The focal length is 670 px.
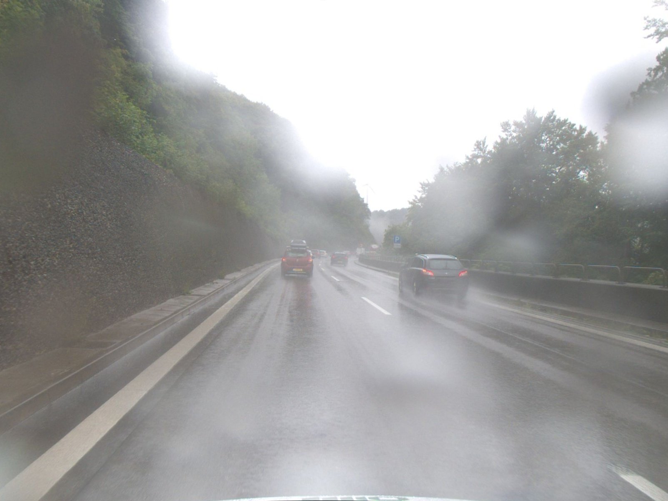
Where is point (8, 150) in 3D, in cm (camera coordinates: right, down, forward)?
(-439, -129, 901)

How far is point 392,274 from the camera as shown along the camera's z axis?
48.5 m

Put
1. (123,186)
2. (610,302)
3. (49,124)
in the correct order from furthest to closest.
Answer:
(610,302) → (123,186) → (49,124)

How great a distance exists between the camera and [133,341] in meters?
9.87

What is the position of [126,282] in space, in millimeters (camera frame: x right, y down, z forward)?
(-4029, 596, 13033)

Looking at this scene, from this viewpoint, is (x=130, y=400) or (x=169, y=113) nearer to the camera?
(x=130, y=400)

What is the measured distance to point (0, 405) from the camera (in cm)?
577

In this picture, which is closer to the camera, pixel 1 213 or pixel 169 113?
pixel 1 213

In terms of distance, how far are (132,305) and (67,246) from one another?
9.78 feet

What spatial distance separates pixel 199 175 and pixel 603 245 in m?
29.4

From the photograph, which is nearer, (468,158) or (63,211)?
(63,211)

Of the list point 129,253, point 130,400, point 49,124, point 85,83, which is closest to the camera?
point 130,400

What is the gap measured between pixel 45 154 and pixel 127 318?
3.43 m

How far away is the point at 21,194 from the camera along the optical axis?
29.8ft

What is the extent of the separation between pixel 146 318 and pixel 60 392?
6.06m

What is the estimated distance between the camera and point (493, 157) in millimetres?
70665

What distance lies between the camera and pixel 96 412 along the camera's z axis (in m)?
6.26

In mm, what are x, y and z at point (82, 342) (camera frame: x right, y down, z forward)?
(-3571, 1241, 9491)

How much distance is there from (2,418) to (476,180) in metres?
63.9

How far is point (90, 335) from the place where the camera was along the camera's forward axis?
9.70 metres

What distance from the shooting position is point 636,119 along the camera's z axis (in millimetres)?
50803

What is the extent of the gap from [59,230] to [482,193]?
57802 millimetres

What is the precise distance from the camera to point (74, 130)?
496 inches
